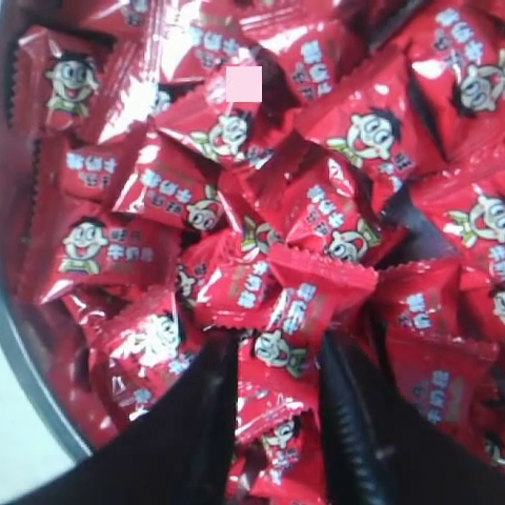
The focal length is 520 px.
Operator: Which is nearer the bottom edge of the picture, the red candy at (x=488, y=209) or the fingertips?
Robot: The fingertips are closer to the bottom edge than the red candy at (x=488, y=209).
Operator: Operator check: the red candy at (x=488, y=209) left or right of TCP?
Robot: Right!
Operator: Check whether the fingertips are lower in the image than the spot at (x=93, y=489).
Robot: No.
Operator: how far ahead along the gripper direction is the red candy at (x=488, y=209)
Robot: 0.019 metres more.
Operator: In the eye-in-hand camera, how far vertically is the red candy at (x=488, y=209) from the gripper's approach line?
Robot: Just 0.032 metres up.
